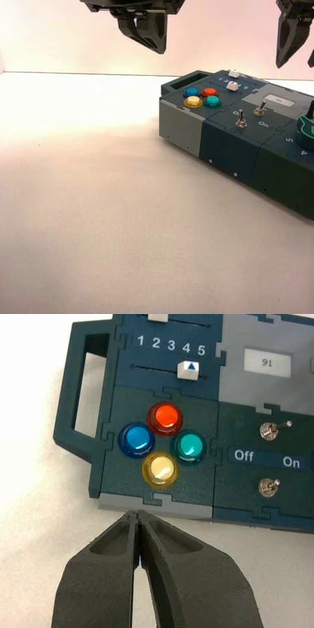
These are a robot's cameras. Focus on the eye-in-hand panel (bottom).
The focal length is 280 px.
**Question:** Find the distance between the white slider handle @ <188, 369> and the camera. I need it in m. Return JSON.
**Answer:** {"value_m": 0.26}

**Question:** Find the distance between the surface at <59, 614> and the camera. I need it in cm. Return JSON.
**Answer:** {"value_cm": 7}

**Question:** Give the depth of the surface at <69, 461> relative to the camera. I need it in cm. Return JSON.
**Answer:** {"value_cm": 32}

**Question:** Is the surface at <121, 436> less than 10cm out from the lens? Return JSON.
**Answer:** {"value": false}

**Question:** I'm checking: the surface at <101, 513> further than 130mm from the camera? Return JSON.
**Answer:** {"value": true}

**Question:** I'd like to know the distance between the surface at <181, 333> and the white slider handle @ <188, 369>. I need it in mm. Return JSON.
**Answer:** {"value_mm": 49}

